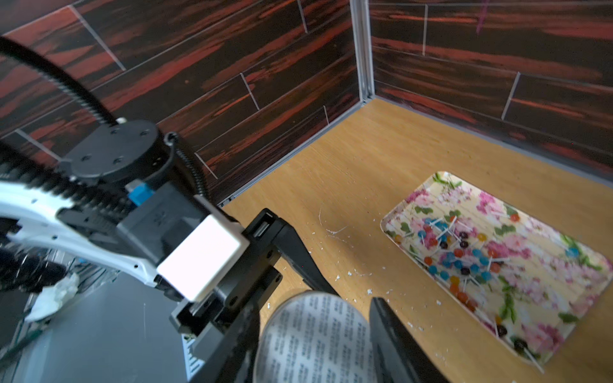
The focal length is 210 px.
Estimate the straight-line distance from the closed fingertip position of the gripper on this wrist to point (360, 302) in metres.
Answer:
0.361

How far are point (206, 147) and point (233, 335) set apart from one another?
0.663 metres

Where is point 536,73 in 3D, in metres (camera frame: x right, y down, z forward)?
(0.437, -0.211, 0.414)

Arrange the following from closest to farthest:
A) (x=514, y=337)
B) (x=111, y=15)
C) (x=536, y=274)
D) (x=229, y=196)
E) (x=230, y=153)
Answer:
(x=514, y=337)
(x=536, y=274)
(x=111, y=15)
(x=230, y=153)
(x=229, y=196)

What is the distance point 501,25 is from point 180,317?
2.164 feet

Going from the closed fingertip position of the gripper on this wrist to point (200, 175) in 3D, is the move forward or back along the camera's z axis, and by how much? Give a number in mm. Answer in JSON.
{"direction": "forward", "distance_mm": 85}

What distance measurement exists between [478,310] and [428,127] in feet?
1.509

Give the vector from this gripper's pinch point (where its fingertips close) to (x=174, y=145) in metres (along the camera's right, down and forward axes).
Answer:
(-0.100, -0.081, 0.061)

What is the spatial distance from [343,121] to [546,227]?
57.7 centimetres

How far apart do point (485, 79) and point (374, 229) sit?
409mm

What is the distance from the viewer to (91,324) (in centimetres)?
55.2

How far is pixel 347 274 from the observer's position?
44.8 centimetres

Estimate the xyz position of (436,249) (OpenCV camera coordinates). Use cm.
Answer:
(24.8, 10.9, 42.2)

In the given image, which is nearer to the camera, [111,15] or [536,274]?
[536,274]

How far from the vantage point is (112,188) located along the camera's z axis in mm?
138

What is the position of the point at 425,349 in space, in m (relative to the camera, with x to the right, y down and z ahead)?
(0.184, 0.238, 0.342)

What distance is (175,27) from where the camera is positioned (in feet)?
1.576

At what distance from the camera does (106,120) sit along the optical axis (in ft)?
0.557

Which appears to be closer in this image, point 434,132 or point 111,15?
point 111,15

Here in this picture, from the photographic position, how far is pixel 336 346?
0.084 metres

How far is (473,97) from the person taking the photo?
537mm

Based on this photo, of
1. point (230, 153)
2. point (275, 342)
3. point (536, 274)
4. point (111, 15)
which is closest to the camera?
point (275, 342)

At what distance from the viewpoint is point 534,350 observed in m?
0.304

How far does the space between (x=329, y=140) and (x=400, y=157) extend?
0.792ft

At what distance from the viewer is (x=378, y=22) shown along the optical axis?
64.7 centimetres

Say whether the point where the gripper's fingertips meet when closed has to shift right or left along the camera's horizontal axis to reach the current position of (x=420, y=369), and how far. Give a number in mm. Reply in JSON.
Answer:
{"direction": "right", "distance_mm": 31}

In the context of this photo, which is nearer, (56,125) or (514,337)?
(514,337)
